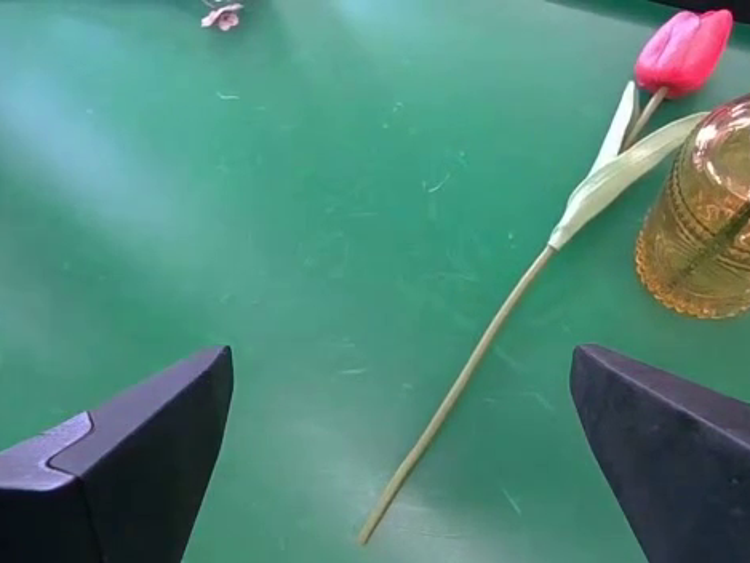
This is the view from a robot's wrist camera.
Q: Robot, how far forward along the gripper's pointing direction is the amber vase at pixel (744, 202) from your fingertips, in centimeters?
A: 7.5
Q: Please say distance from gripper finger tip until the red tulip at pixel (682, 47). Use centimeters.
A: 25.5
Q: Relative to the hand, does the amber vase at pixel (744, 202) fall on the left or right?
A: right
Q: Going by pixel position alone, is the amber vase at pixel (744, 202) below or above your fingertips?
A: above
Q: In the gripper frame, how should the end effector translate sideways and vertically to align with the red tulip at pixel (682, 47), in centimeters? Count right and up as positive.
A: [14.9, 7.6]
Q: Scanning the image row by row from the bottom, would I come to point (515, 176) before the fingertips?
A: no
